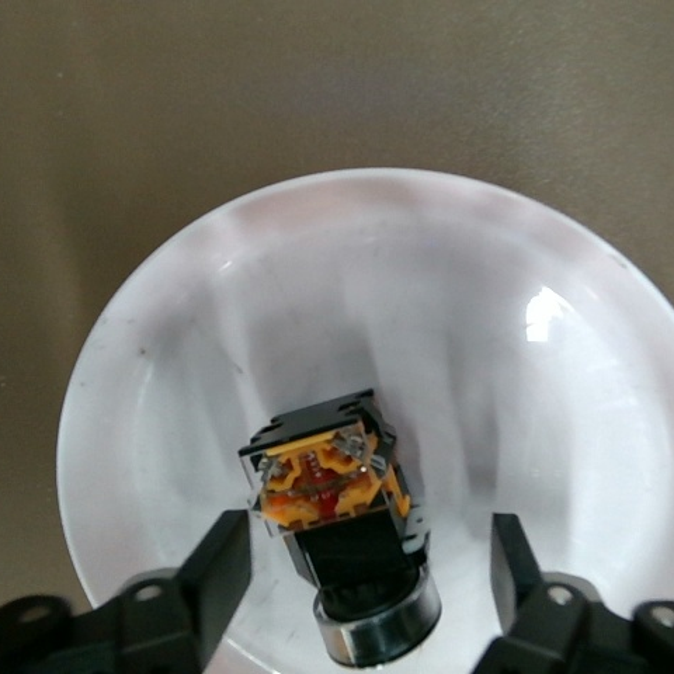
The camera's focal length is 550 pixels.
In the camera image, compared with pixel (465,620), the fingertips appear higher.
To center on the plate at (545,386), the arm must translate right.
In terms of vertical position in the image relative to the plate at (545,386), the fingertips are further down.
